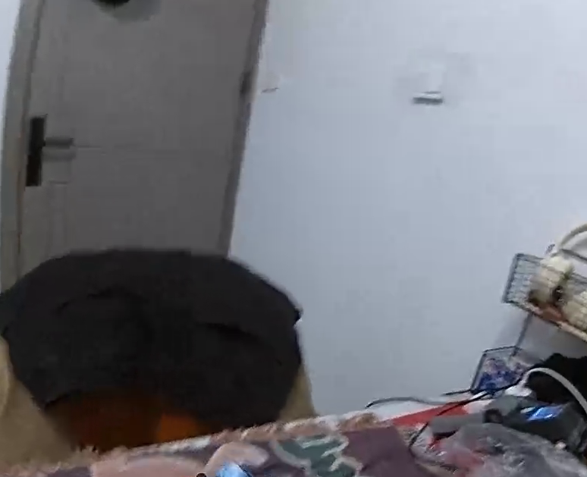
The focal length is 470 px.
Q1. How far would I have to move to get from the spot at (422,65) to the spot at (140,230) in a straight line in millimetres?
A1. 1124 millimetres.

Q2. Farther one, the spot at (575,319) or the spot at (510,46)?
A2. The spot at (510,46).

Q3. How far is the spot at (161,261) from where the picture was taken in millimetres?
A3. 730 millimetres.

